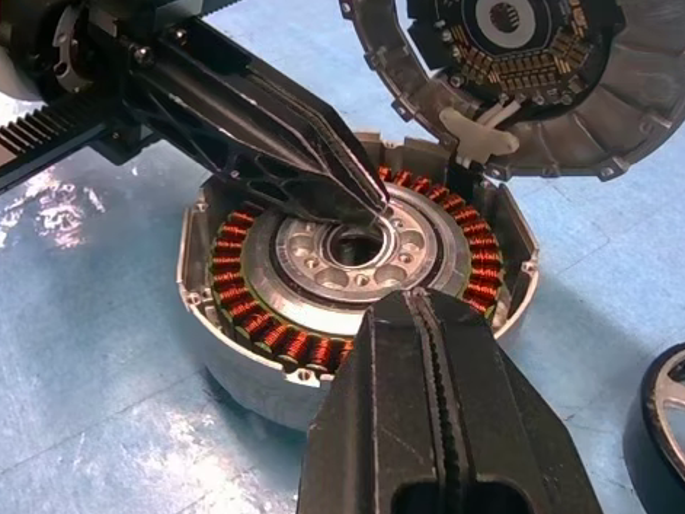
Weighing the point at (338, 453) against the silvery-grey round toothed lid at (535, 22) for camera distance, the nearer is the point at (338, 453).
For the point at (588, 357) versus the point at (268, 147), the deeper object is the point at (588, 357).
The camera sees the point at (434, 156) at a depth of 18.0 centimeters.
